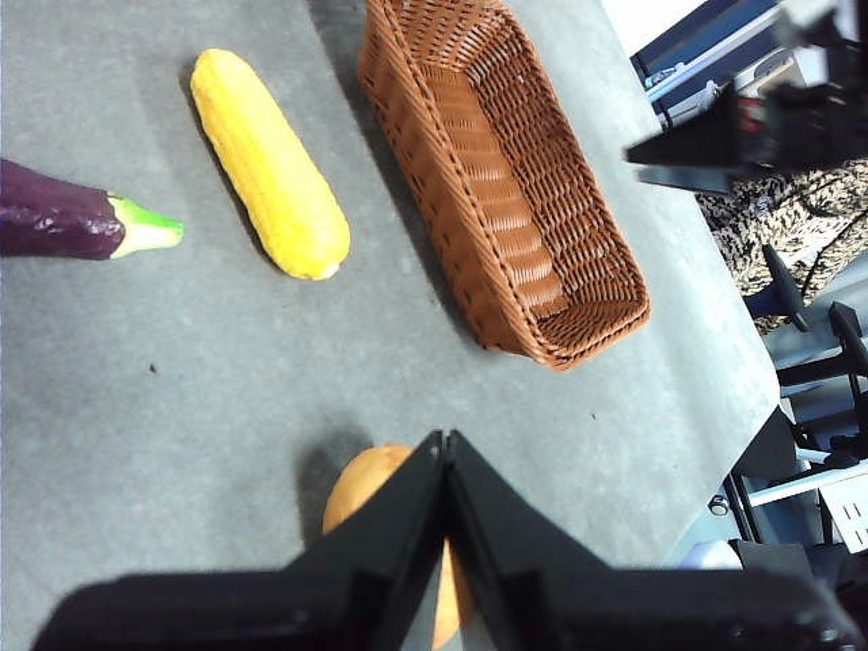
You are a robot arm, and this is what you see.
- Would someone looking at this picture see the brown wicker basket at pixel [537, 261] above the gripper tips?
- Yep.
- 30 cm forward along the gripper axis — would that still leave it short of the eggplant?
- Nope.
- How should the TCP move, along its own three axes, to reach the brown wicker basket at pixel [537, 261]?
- Right: 7.8 cm / down: 5.6 cm / forward: 38.3 cm.
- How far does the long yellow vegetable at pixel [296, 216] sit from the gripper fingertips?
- Approx. 21.0 cm.
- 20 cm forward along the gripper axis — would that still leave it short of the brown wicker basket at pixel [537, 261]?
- Yep.
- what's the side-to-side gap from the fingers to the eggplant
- Left: 15.1 cm.
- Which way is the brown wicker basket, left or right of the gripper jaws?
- Right.
